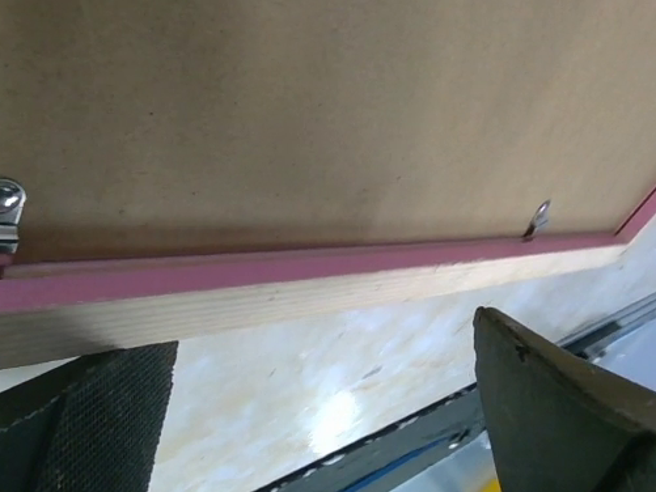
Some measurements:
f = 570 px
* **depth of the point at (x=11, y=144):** 9.0 centimetres
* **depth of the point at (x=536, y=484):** 10.2 centimetres
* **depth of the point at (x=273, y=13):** 10.2 centimetres
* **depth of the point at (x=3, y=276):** 10.5 centimetres
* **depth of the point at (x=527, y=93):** 16.9 centimetres
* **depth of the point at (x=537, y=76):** 16.6 centimetres
